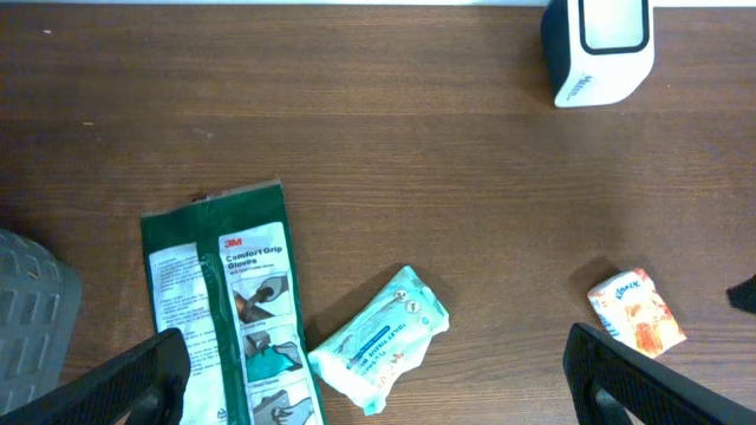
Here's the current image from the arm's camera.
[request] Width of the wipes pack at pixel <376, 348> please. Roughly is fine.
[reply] 62mm
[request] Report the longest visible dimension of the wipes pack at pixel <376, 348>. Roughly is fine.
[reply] 115mm
